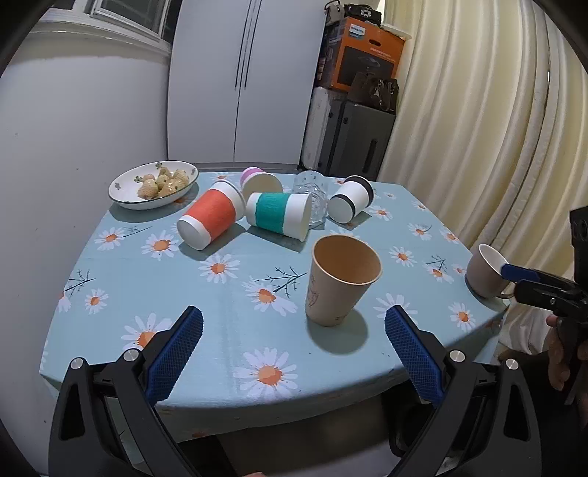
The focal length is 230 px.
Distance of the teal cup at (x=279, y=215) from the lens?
The range from the camera to the teal cup at (x=279, y=215) is 12.9 inches.

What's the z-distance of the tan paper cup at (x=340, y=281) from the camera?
The camera is separated from the tan paper cup at (x=340, y=281) by 7.4 inches.

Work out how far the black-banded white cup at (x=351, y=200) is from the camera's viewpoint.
From the look of it, the black-banded white cup at (x=351, y=200) is 15.5 inches from the camera.

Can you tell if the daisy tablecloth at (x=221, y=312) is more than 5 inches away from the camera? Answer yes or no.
yes

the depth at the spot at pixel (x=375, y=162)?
From the viewpoint of this photo, the spot at pixel (x=375, y=162) is 49.5 inches away.

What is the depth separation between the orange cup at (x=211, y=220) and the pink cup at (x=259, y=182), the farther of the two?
Relative to the orange cup at (x=211, y=220), the pink cup at (x=259, y=182) is further back by 3.1 inches.

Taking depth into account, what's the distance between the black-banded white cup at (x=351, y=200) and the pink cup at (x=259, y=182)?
The black-banded white cup at (x=351, y=200) and the pink cup at (x=259, y=182) are 6.5 inches apart.

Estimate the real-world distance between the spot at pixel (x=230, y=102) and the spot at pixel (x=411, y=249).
The straight-line distance between the spot at pixel (x=230, y=102) and the spot at pixel (x=411, y=249) is 57.7 inches.

